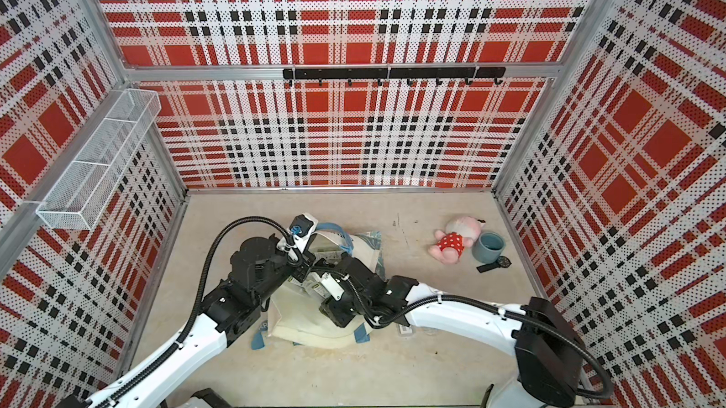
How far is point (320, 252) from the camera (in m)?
0.932
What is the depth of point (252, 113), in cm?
103.9
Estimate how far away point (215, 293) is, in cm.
55.9
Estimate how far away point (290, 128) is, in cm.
108.8
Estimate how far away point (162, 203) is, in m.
1.161
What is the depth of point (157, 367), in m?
0.452
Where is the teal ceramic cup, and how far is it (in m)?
(491, 245), 1.033 m
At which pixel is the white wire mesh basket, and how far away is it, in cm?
(129, 122), 79.2 cm
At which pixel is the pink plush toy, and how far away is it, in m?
(458, 235), 1.018 m
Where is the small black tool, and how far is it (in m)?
(502, 261), 1.032 m
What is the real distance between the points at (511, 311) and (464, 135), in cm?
78.3
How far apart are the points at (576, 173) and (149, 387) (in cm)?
106.4
